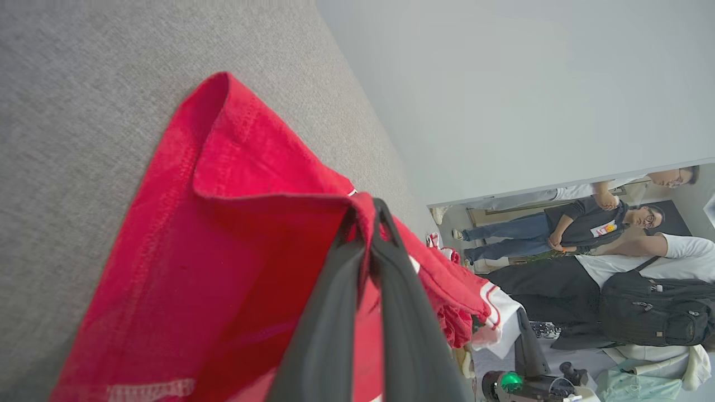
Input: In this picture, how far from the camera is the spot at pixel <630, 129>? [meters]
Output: 0.600
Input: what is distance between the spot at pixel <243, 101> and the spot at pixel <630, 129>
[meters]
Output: 0.829
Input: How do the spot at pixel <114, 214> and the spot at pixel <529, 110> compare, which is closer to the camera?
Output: spot at pixel <114, 214>
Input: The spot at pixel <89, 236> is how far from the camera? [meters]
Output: 0.092
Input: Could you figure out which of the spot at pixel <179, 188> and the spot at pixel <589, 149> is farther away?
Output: spot at pixel <589, 149>
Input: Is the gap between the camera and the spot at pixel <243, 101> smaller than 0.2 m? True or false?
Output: True
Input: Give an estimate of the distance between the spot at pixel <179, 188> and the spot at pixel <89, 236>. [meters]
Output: 0.036
